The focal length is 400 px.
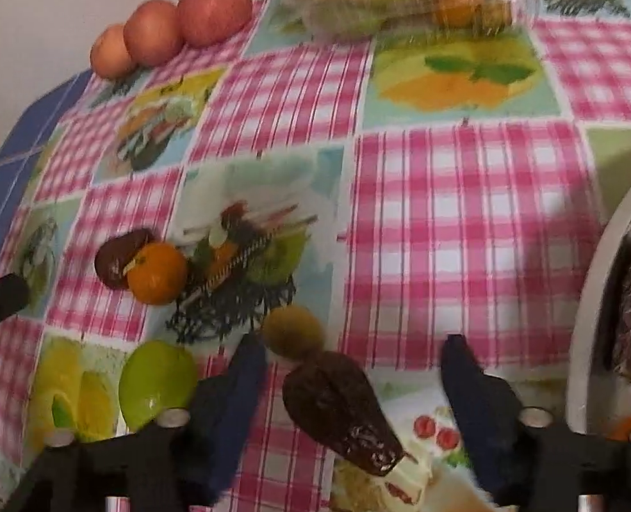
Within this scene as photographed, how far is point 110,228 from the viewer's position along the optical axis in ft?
0.881

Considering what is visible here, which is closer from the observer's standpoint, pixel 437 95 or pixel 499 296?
pixel 499 296

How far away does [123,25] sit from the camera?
368 mm

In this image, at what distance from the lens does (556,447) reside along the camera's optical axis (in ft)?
0.199

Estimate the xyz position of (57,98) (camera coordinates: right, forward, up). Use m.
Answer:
(-0.418, 0.492, 0.244)

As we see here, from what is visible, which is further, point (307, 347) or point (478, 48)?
point (478, 48)

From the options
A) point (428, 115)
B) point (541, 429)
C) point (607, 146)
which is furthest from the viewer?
point (428, 115)

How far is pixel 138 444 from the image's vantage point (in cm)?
6.8

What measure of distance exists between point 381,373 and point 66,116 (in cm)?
49.7

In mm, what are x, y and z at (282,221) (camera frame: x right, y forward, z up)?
(-17, 207, 18)

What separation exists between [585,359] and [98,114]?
46.6cm

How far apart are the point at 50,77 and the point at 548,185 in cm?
72.0

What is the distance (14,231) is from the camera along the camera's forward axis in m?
0.348

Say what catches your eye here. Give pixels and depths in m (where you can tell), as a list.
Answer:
- green fruit (156,381): 0.159 m
- dark brown avocado (339,408): 0.133 m
- clear plastic box (415,4)
- tangerine (156,272): 0.196 m
- kiwi (293,329): 0.163 m
- patterned tablecloth (448,200): 0.175 m

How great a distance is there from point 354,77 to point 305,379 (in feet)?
0.630

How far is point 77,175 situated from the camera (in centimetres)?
32.3

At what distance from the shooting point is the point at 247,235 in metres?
0.213

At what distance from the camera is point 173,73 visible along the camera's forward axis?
13.66 inches
